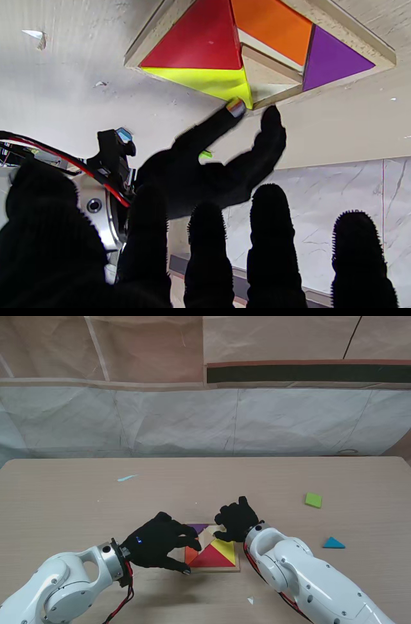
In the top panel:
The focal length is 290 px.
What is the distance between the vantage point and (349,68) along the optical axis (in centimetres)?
22.3

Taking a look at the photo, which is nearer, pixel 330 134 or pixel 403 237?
pixel 330 134

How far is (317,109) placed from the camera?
33.6 centimetres

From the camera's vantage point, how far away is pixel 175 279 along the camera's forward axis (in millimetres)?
1078

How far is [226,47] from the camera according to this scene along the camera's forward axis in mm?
217

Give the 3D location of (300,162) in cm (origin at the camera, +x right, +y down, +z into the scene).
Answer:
(20.0, 2.0, 60.1)

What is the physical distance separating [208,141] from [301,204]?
0.509m

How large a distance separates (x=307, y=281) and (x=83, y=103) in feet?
1.914

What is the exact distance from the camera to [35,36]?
263 millimetres

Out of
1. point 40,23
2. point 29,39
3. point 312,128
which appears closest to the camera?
point 40,23

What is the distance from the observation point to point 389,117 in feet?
1.083

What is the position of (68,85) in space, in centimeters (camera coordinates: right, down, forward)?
(-17.0, -8.5, 36.4)

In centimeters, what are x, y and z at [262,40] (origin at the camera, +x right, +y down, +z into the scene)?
(4.0, -7.9, 20.4)

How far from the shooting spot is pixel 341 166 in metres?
0.622

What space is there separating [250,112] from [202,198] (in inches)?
5.95

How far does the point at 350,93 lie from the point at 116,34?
0.228 meters

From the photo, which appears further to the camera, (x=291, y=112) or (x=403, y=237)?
(x=403, y=237)

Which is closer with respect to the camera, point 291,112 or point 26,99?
point 291,112

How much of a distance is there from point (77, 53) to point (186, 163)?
15.2 cm

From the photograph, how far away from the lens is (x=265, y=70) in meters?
0.242

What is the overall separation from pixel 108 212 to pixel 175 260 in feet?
3.052

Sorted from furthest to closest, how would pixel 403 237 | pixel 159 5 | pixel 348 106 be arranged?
pixel 403 237 → pixel 348 106 → pixel 159 5

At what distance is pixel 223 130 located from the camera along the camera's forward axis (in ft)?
0.840
